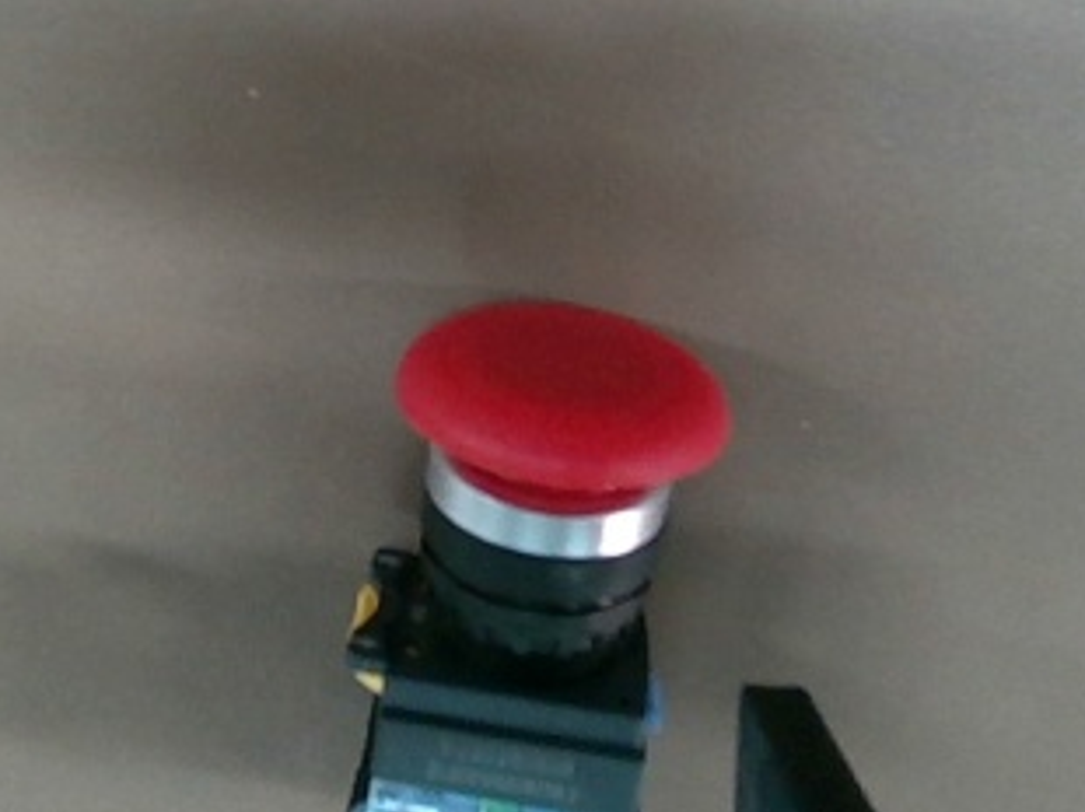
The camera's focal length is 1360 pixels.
Guess how far the red cap is from the lens. Report lengths in millimeters. -> 152
Could you tell me the width of the red cap, in millimeters? -> 37
